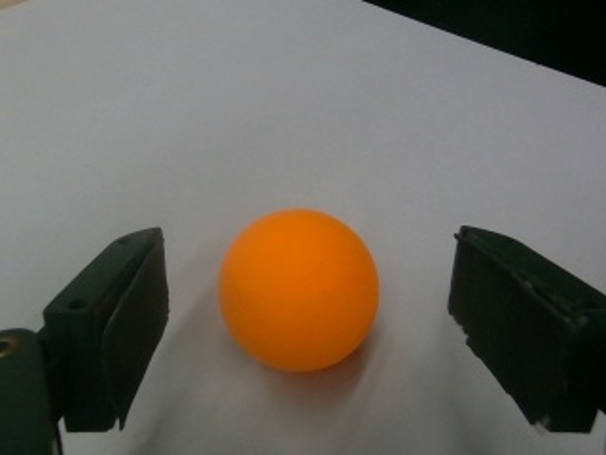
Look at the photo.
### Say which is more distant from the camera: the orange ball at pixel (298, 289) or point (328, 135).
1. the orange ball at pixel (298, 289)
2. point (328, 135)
2.

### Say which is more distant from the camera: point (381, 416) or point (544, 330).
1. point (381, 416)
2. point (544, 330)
1.

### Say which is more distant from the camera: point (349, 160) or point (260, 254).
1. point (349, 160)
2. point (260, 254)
1.

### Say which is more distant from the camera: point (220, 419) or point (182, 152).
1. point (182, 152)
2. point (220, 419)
1.

